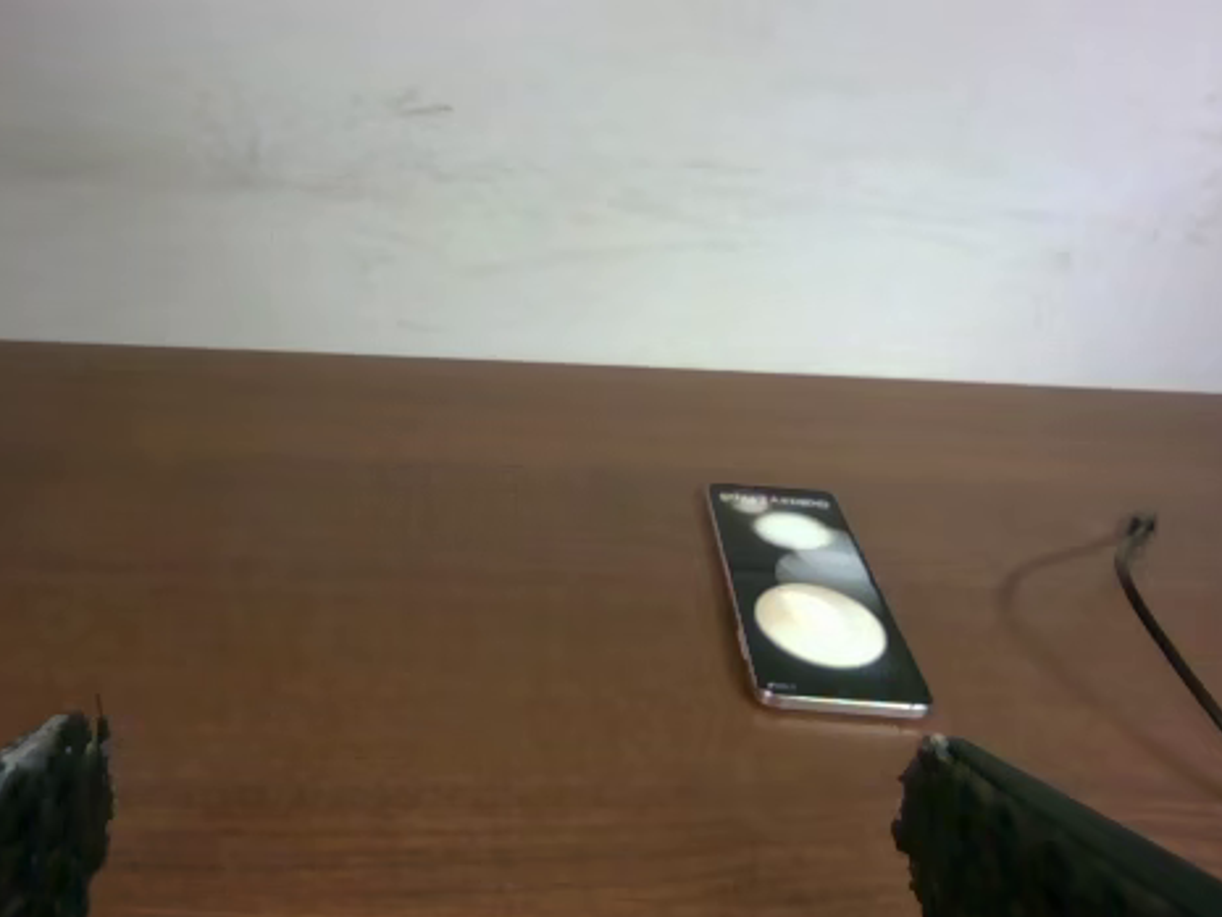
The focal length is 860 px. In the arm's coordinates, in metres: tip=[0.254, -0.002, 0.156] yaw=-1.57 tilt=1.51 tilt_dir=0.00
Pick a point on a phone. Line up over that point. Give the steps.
Phone: at (823, 645)
Going straight down, the gripper lands: below the image
Error right in the image ≈ 0.136 m
Error up in the image ≈ 0.217 m
Image right, in the arm's axes = (cos(yaw), sin(yaw)) = (cos(-1.57), sin(-1.57)) = (0.001, -1.000)
Image up, in the arm's axes = (-sin(yaw), cos(yaw)) = (1.000, 0.001)
Move = error right × image right + error up × image up = 0.136 × (0.001, -1.000) + 0.217 × (1.000, 0.001) = (0.217, -0.136) m
Goal = tip + move = (0.254, -0.002) + (0.217, -0.136) = (0.471, -0.138) m
Length of the move = √(0.217² + (-0.136)²) = 0.256 m
Lined up already (within 0.02 m)? 0.256 ≥ 0.02, so no
